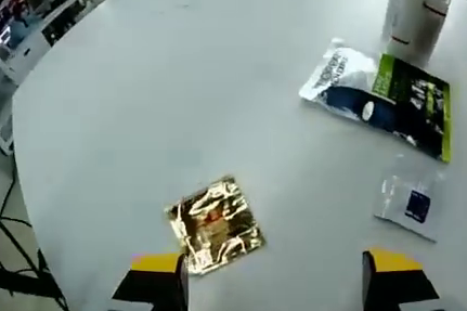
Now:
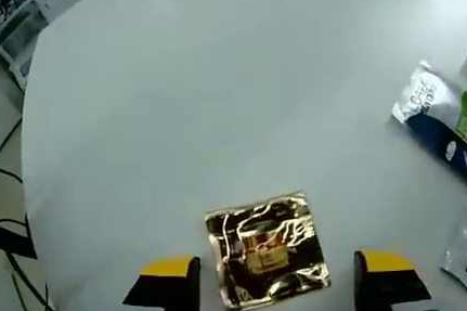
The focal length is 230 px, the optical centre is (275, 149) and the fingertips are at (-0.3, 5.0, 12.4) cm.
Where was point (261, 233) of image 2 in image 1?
[206, 211]
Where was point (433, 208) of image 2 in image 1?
[356, 164]
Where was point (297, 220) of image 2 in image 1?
[231, 196]
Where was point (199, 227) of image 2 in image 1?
[163, 217]
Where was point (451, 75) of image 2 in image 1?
[368, 42]
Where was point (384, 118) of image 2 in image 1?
[297, 99]
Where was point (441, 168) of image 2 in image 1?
[361, 128]
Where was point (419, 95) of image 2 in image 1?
[330, 71]
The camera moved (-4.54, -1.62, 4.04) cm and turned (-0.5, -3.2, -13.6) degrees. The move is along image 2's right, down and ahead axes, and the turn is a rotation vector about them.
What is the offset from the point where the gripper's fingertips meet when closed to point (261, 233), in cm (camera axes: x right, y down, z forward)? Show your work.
Same point in image 1: (206, 211)
Lens distortion: too large to triangulate
Depth ≈ 12.9 cm
Right of the camera ≈ -0.8 cm
Down from the camera ≈ 4.9 cm
Offset = (right, down, depth) − fingertips = (-0.8, 4.9, 12.9) − (-0.3, 5.0, 12.4) = (-0.5, -0.1, 0.5) cm
Between the fingers? yes
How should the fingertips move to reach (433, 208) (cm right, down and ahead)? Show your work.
Same point in image 1: (356, 164)
Lens distortion: too large to triangulate
Depth ≈ 13.5 cm
Right of the camera ≈ 11.6 cm
Down from the camera ≈ 4.4 cm
Offset = (right, down, depth) − fingertips = (11.6, 4.4, 13.5) − (-0.3, 5.0, 12.4) = (11.9, -0.6, 1.1) cm
Between the fingers? no
